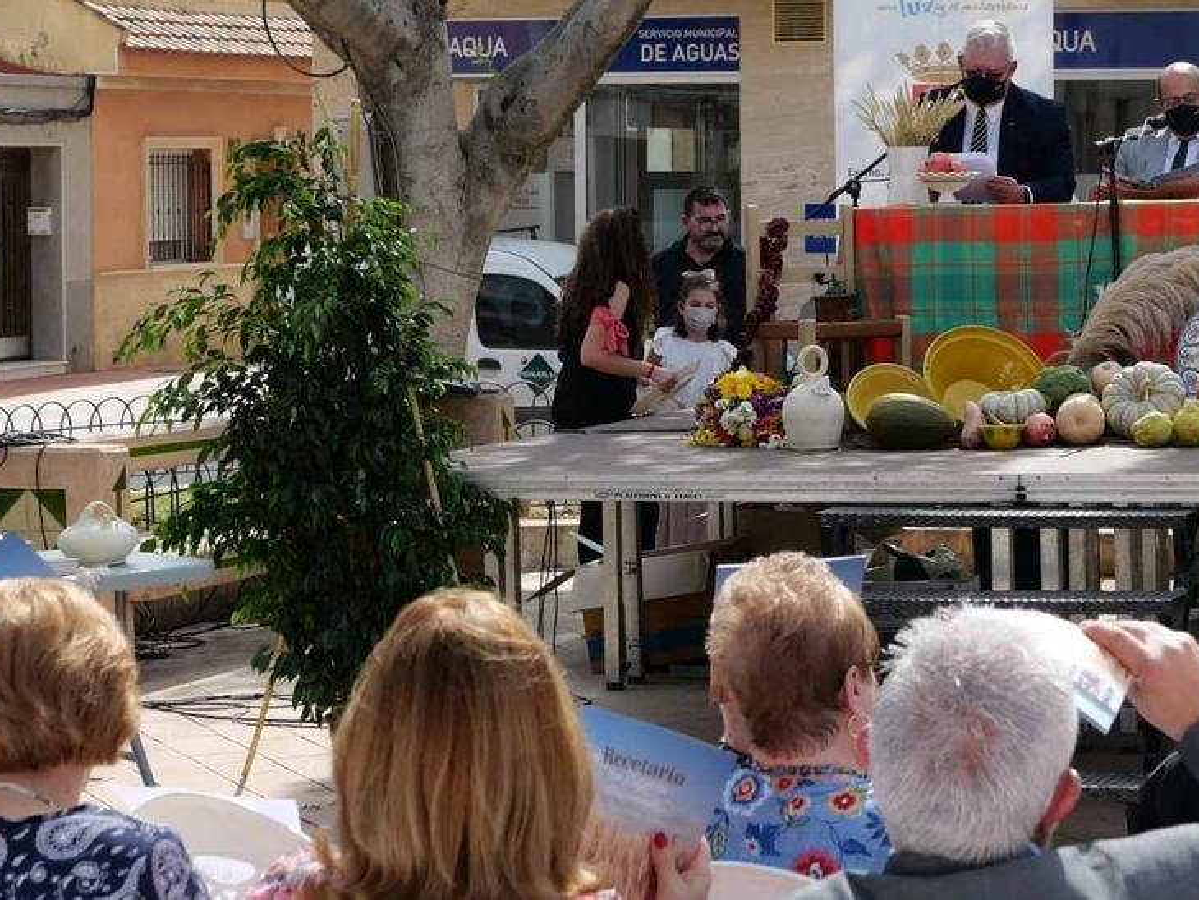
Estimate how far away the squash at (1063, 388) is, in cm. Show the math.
Endpoints: (1040, 394), (1086, 370)
Physical size: about 17.0 cm
Apparent size = sqrt((1086 - 1040)^2 + (394 - 370)^2) = 52 px
Focal length: about 2710 px
Distance from the camera = focal length * physical size / apparent size = 2710 * 17.0 / 52 = 886.0 cm
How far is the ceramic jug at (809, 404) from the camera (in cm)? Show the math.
Endpoints: (813, 344), (813, 450)
Physical size: about 34.1 cm
Apparent size = 450 - 344 = 106 px
Distance from the camera = focal length * physical size / apparent size = 2710 * 34.1 / 106 = 871.8 cm
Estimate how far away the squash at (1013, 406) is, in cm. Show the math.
Endpoints: (979, 410), (1049, 403)
Physical size: about 22.2 cm
Apparent size = sqrt((1049 - 979)^2 + (410 - 403)^2) = 70 px
Distance from the camera = focal length * physical size / apparent size = 2710 * 22.2 / 70 = 859.5 cm
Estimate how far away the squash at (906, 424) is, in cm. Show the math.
Endpoints: (862, 423), (961, 423)
Physical size: about 31.2 cm
Apparent size = 961 - 862 = 99 px
Distance from the camera = focal length * physical size / apparent size = 2710 * 31.2 / 99 = 854.1 cm
